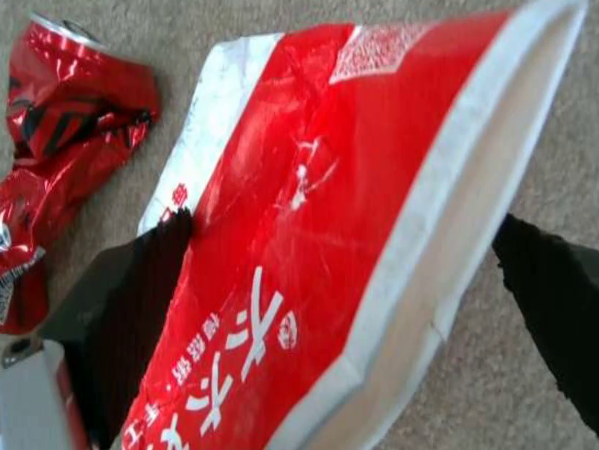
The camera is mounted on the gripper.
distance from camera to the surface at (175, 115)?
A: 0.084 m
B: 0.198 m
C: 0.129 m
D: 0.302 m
B
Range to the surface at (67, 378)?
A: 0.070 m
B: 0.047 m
A
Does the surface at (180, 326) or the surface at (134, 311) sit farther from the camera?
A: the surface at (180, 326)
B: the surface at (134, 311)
A
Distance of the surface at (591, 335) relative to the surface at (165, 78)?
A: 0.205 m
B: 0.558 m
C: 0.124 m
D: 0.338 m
A
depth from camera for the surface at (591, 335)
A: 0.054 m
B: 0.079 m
B
